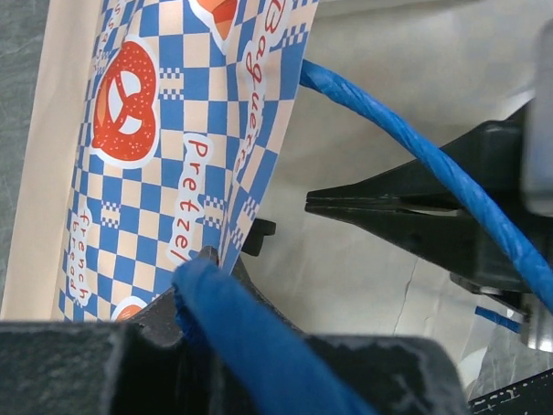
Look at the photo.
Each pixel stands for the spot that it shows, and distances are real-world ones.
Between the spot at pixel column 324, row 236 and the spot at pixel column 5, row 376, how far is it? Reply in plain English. Estimated: 0.287 metres.
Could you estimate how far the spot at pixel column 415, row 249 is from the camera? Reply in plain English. 0.166 metres or so.
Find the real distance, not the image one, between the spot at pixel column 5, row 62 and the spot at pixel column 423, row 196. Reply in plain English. I'd say 0.463 metres.
